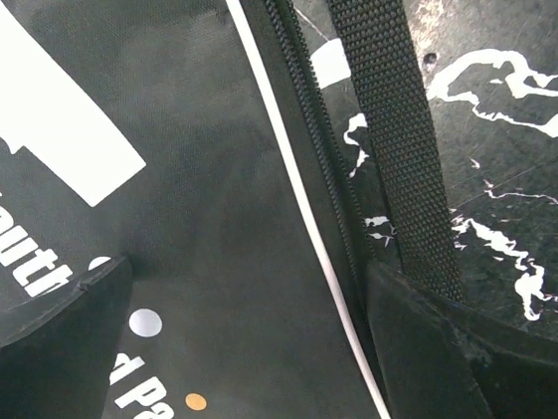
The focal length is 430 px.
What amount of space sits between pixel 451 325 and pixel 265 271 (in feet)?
0.22

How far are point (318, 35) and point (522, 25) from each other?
0.06 metres

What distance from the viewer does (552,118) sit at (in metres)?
0.14

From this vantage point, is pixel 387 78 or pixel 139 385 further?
pixel 139 385

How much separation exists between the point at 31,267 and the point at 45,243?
12mm

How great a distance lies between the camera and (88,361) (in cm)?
10.7

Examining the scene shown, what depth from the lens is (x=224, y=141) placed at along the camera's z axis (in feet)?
0.42

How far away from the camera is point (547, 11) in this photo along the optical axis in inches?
4.93

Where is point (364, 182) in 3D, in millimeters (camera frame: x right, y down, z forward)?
(28, -9, 144)

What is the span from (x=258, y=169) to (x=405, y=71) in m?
0.05

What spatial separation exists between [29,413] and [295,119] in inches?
3.78

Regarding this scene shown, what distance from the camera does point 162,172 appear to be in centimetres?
13.2

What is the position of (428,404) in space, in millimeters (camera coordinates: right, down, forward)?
(33, 43, 97)

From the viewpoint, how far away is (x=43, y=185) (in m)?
0.13

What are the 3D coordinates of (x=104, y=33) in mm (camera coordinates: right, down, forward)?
(-48, -48, 116)

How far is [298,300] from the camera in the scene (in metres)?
0.15

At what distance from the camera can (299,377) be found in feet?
0.53

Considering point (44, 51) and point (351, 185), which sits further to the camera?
point (351, 185)

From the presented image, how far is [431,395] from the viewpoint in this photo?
3.74 inches

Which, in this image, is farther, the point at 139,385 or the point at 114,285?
the point at 139,385

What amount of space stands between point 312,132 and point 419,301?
56 mm
